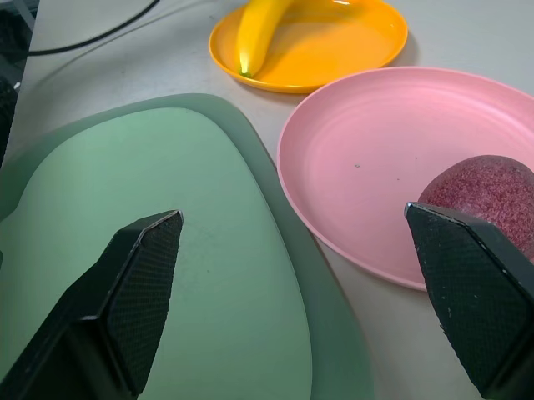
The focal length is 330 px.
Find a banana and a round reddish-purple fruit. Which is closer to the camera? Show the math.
Banana: at (262, 14), depth: about 32.5 cm
Round reddish-purple fruit: at (490, 187), depth: about 15.4 cm
Depths: 15.4 < 32.5
Closer to the camera: round reddish-purple fruit
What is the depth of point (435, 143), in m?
0.242
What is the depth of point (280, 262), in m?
0.190
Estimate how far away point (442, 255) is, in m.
0.082
